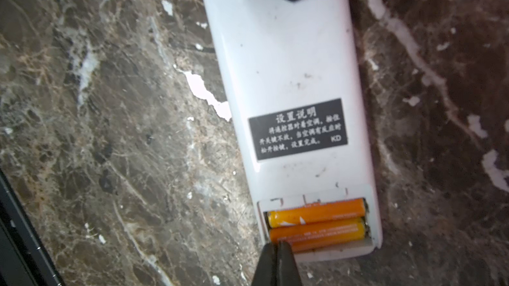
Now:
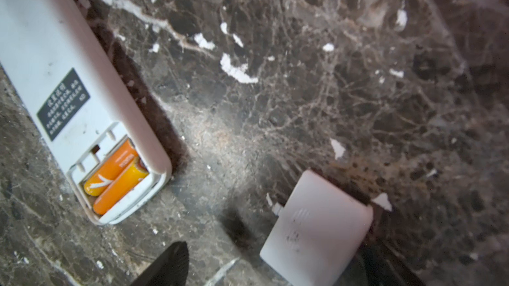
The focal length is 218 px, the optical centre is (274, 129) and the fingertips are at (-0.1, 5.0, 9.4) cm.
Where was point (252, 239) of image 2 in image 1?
out of view
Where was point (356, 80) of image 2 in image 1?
out of view
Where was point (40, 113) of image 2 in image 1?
[256, 122]
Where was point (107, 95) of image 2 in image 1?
[367, 150]
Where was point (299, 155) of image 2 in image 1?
out of view
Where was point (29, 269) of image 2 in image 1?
[103, 250]
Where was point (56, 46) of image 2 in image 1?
[326, 59]
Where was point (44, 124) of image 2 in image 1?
[255, 137]
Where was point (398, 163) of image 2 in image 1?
out of view
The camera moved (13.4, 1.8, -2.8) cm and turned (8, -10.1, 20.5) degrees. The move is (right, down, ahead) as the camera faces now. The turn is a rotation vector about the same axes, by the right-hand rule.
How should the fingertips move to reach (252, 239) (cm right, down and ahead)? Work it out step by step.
Match in image 1: out of view, so can't triangulate
Depth by eye ≈ 11.1 cm
Right of the camera ≈ -1.1 cm
Down from the camera ≈ 5.2 cm
From the fingertips = (right, down, depth) - fingertips = (-1.1, 5.2, 11.1) - (-0.1, 5.0, 9.4) = (-1.0, 0.2, 1.7) cm
Between the fingers? maybe
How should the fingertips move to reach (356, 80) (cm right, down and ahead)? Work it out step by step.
Match in image 1: out of view, so can't triangulate
Depth by eye ≈ 9.2 cm
Right of the camera = (x - centre x) · depth / focal length = (356 - 274) · 9.2 / 218 = 3.5 cm
Down from the camera = (y - centre y) · depth / focal length = (80 - 129) · 9.2 / 218 = -2.1 cm
From the fingertips = (right, down, depth) - fingertips = (3.5, -2.1, 9.2) - (-0.1, 5.0, 9.4) = (3.6, -7.1, -0.2) cm
Between the fingers? no
